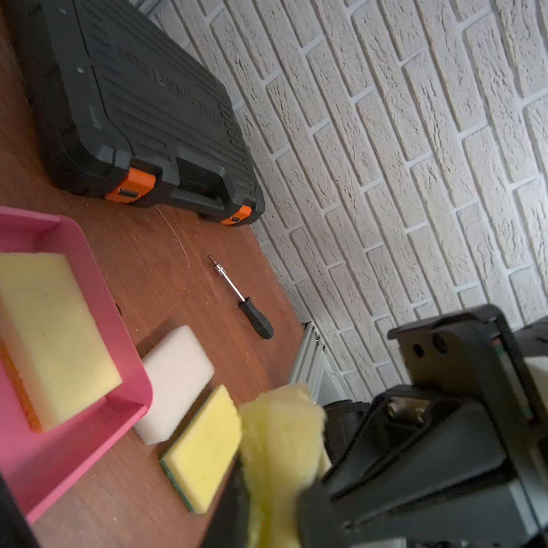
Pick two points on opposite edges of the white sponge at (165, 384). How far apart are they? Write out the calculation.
True span ≈ 11.2 cm
Edges: (135, 429), (196, 339)
Apparent span = √((196 − 135)² + (429 − 339)²) = 109 px
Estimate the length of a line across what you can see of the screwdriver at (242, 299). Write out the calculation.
True span ≈ 17.2 cm
Edges: (212, 256), (270, 338)
Apparent span = √((270 − 212)² + (338 − 256)²) = 100 px
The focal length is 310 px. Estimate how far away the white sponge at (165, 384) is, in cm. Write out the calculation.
Distance = focal length × true span / apparent span = 310 × 11.2 / 109 = 31.9 cm
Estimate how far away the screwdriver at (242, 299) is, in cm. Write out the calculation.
Distance = focal length × true span / apparent span = 310 × 17.2 / 100 = 53.3 cm
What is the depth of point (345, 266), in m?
0.701
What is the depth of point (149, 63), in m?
0.408
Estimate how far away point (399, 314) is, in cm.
70.3
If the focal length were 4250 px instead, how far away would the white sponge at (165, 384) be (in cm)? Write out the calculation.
Distance = focal length × true span / apparent span = 4250 × 11.2 / 109 = 436.7 cm
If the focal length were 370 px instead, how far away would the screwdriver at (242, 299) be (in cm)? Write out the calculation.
Distance = focal length × true span / apparent span = 370 × 17.2 / 100 = 63.6 cm
